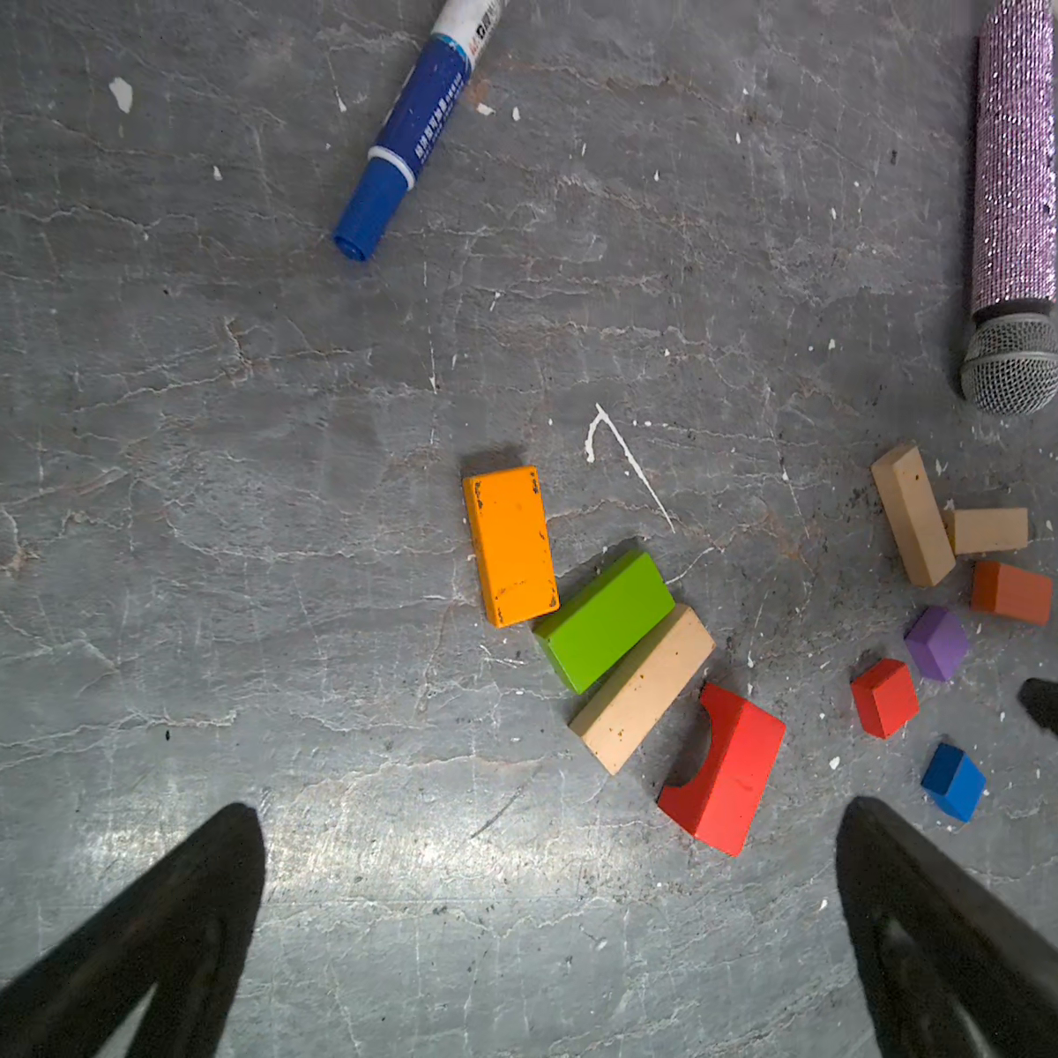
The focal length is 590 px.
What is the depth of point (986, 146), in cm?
36.8
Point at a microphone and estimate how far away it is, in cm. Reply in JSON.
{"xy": [1015, 365], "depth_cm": 34.0}
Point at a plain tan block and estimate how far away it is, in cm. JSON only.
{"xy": [903, 479], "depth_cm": 33.6}
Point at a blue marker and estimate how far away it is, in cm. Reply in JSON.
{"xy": [391, 185], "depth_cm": 22.0}
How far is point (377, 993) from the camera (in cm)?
23.1
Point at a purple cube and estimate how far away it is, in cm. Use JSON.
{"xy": [938, 644], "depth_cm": 34.8}
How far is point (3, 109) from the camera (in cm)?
18.7
